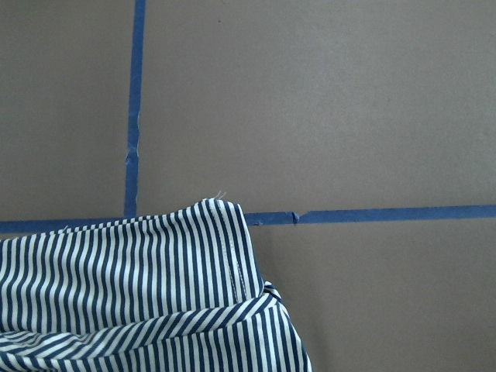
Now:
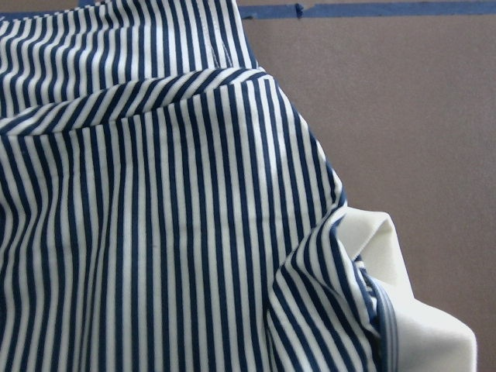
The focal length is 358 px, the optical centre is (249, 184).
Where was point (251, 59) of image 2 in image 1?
[258, 277]
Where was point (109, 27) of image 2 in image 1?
[150, 243]
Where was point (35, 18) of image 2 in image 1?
[92, 228]
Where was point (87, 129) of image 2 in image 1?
[142, 348]
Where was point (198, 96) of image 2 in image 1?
[221, 329]
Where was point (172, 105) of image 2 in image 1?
[203, 333]
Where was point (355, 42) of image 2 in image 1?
[338, 245]
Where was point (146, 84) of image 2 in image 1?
[183, 317]
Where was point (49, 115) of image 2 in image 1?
[116, 339]
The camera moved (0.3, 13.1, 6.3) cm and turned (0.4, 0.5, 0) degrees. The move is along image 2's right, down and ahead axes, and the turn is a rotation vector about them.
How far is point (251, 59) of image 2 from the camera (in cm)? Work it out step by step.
In image 1: (258, 277)
Lens distortion: small
Corrected for the turn = (258, 277) rotated by (-0.4, -0.5, 0) degrees = (255, 280)
Shift in y = 280 - 59 = 221 px
Pixels from centre = 280 - 184 = 96 px
Depth = (focal length * move down - pixels from centre * move ahead) / shift = (358 * 13.1 - 96 * 6.3) / 221 = (4689.8 - 604.8) / 221 = 4085 / 221 = 18.5 cm
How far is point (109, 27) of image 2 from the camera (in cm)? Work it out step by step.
In image 1: (150, 243)
Lens distortion: small
Corrected for the turn = (150, 243) rotated by (-0.4, -0.5, 0) degrees = (147, 246)
Shift in y = 246 - 27 = 219 px
Pixels from centre = 246 - 184 = 62 px
Depth = (focal length * move down - pixels from centre * move ahead) / shift = (358 * 13.1 - 62 * 6.3) / 219 = (4689.8 - 390.6) / 219 = 4299.2 / 219 = 19.6 cm
